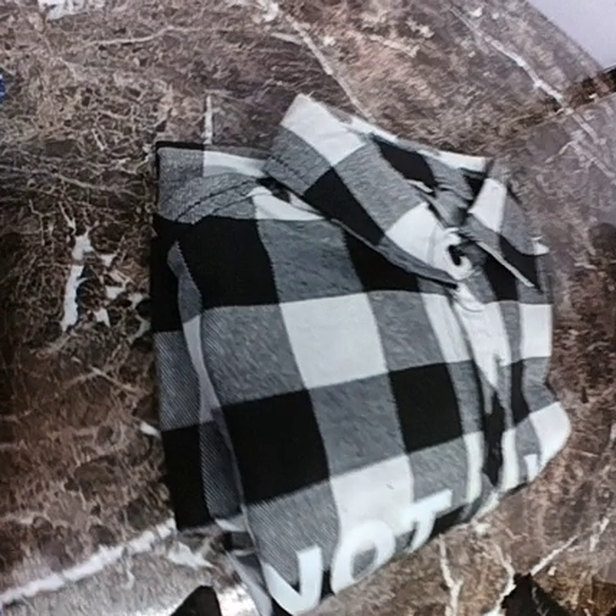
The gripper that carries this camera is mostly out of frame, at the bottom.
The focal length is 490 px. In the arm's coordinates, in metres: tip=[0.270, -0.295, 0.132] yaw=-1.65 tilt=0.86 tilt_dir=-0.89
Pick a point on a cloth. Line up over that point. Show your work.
Cloth: pixel (353, 313)
Going straight down, the gripper lands at: (193, 524)
Error right in the picture ≈ 0.061 m
Error up in the picture ≈ 0.082 m
Picture right, in the arm's axes = (cos(yaw), sin(yaw)) = (cos(-1.65), sin(-1.65)) = (-0.079, -0.997)
Picture up, in the arm's axes = (-sin(yaw), cos(yaw)) = (0.997, -0.079)
Move = error right × picture right + error up × picture up = 0.061 × (-0.079, -0.997) + 0.082 × (0.997, -0.079) = (0.077, -0.067) m
Target = tip + move = (0.270, -0.295) + (0.077, -0.067) = (0.347, -0.362) m
Length of the move = √(0.077² + (-0.067)²) = 0.102 m
Lined up before moving (within 0.02 m)? 0.102 ≥ 0.02, so no
